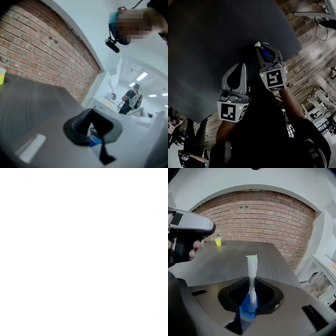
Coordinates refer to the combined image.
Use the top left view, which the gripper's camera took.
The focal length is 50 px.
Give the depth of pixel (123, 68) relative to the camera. about 2.718 m
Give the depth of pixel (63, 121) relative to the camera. about 0.231 m
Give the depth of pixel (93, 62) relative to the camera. about 0.880 m
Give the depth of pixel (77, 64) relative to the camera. about 0.685 m
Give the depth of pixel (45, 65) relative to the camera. about 0.428 m
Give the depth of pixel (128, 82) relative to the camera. about 3.913 m
